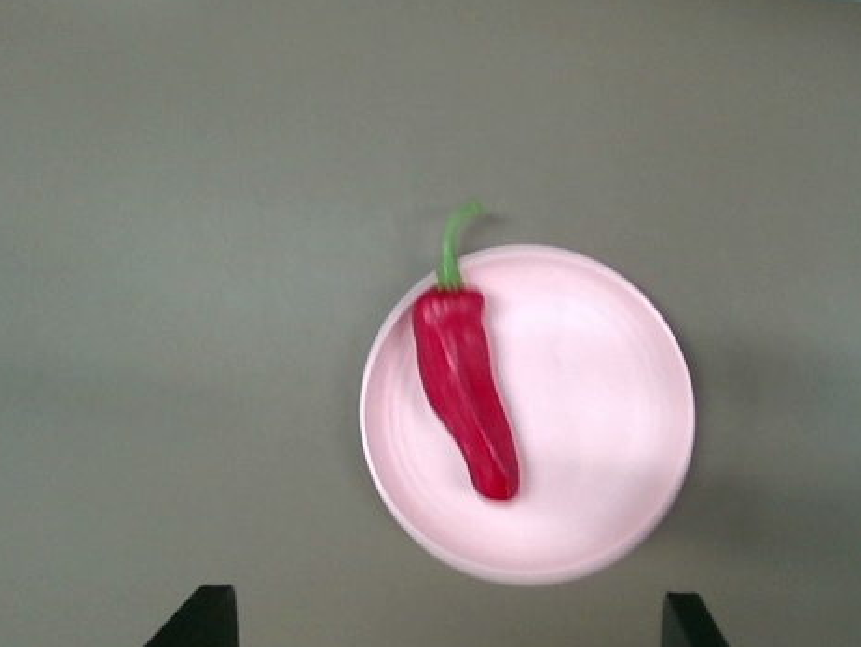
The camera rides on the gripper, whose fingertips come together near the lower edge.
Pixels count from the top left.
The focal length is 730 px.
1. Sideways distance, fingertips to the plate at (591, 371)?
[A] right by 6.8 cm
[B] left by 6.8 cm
[A] right by 6.8 cm
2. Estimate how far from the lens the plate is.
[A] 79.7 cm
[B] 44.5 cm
[B] 44.5 cm
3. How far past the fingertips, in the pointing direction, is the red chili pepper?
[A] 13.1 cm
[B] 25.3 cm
[B] 25.3 cm
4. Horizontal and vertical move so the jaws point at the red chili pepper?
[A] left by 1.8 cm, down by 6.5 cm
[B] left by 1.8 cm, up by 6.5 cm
[B] left by 1.8 cm, up by 6.5 cm
